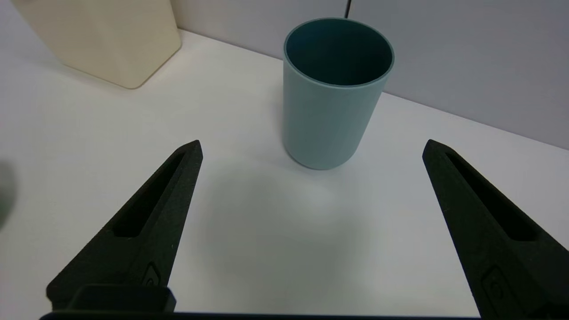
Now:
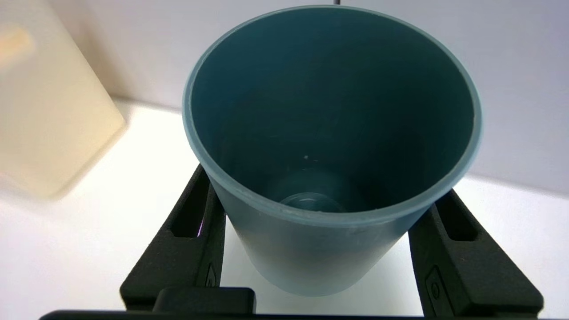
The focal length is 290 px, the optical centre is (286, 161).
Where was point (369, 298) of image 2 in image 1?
[348, 165]
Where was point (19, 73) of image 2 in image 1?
out of view
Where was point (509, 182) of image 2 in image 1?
[450, 107]
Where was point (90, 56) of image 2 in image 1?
out of view
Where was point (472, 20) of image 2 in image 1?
out of view
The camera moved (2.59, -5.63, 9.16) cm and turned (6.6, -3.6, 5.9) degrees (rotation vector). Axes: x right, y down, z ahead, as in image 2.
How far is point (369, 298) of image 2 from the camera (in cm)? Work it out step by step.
In image 1: (348, 165)
Lens distortion: small
With the camera's turn undone = (348, 165) rotated by (-6.6, 3.6, -5.9) degrees = (370, 191)
Shift in y = 191 - 298 = -107 px
Pixels from centre = 191 - 161 = 30 px
Depth = (focal length × move down - pixels from centre × move ahead) / shift = (290 × (-5.63) - 30 × 9.16) / (-107) = (-1632.7 - 274.8) / (-107) = -1907.5 / (-107) = 17.8 cm
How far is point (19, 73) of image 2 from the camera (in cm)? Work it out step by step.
In image 1: out of view, so can't triangulate
Depth by eye ≈ 18.9 cm
